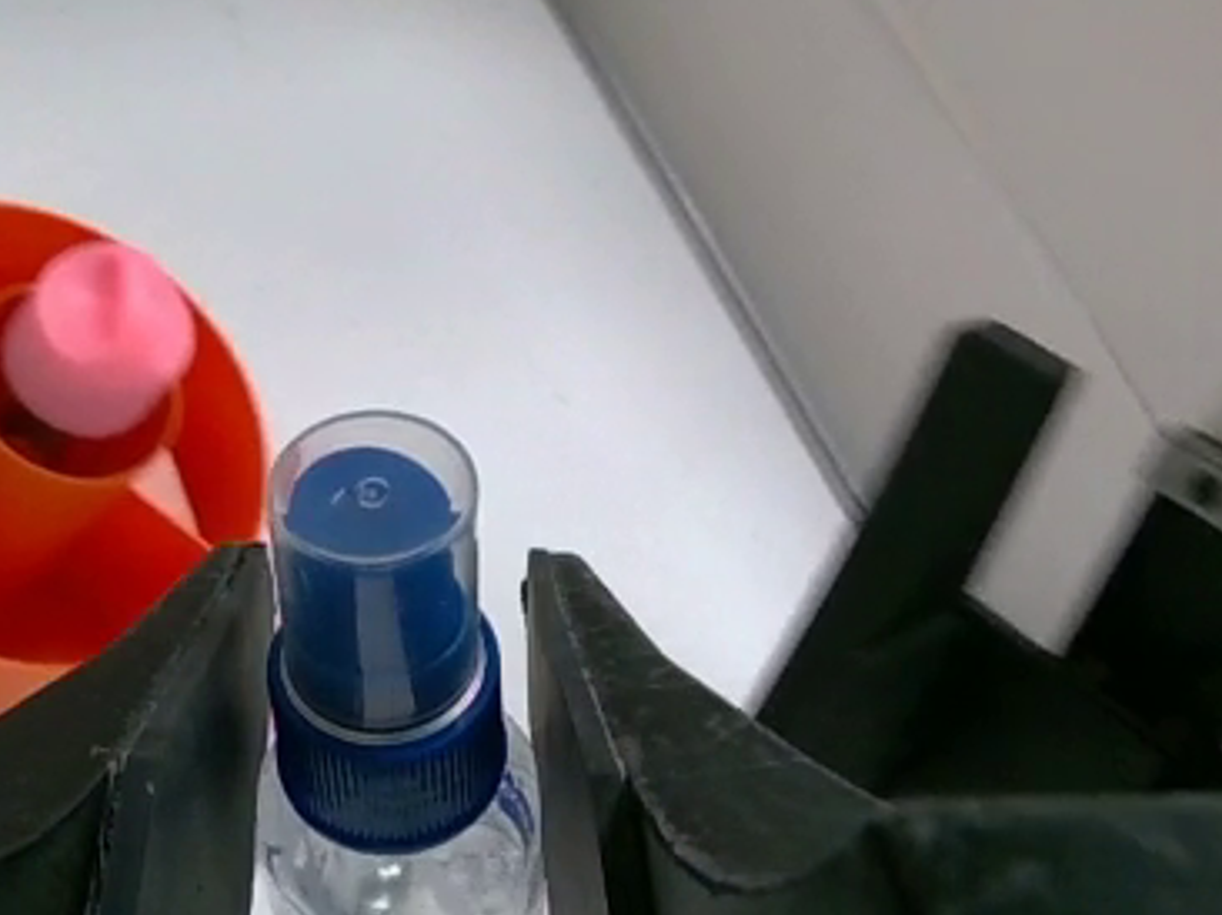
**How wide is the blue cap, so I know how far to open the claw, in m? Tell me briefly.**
I'd say 0.02 m.

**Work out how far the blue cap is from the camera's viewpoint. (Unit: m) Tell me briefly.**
Around 0.11 m.

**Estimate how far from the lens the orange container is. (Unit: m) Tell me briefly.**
It's roughly 0.37 m from the lens.

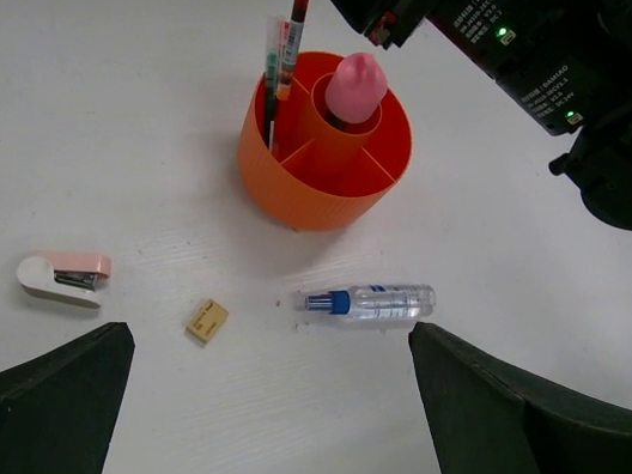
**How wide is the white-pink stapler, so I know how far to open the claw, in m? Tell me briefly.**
I'd say 0.04 m.

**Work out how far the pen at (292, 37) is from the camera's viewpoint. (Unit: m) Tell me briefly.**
Around 0.36 m.

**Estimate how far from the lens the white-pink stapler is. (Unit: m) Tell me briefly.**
It's roughly 0.36 m from the lens.

